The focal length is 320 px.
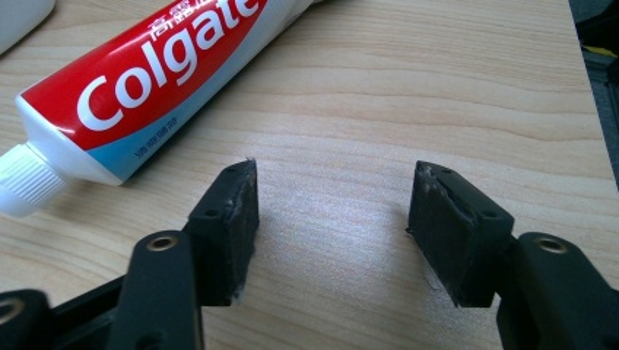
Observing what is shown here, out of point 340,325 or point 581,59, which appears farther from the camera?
point 581,59

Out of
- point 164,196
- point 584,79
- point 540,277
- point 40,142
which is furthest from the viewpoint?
point 584,79

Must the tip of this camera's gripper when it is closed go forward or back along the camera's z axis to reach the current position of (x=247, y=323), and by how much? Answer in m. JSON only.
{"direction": "back", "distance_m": 0.019}

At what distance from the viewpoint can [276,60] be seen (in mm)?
148

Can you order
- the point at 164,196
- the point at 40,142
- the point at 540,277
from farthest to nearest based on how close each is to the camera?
the point at 164,196, the point at 40,142, the point at 540,277

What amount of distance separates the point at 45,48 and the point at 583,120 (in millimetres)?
245

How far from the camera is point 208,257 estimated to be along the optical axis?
68 mm

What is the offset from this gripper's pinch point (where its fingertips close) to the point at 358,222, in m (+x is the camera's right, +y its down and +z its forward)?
(0.008, 0.010, -0.004)

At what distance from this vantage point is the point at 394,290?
0.098 metres

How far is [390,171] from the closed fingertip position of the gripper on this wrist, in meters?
0.024

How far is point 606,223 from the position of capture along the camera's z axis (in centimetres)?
10.9

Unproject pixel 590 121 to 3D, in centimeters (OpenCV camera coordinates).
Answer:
(11.7, -2.2, 13.0)

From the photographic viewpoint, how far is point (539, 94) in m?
0.138

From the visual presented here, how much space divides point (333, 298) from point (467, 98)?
0.333 feet

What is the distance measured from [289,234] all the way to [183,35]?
0.072 metres

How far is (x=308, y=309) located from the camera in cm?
9.5

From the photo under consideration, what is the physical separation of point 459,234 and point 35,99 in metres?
0.114

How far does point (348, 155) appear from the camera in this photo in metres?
0.122

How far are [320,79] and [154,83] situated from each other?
7.1cm

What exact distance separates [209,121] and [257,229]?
0.171ft

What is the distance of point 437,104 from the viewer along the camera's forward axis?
5.30 inches

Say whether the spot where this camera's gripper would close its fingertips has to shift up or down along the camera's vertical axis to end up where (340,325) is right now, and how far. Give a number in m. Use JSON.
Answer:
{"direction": "down", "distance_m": 0.038}

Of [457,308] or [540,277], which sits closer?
[540,277]

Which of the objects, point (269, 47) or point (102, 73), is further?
point (269, 47)

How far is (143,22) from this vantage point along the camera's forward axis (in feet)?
0.324

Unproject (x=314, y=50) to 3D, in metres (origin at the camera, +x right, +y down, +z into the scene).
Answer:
(0.003, -0.059, 0.151)

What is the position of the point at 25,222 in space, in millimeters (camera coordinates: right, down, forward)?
(-98, 16, 109)
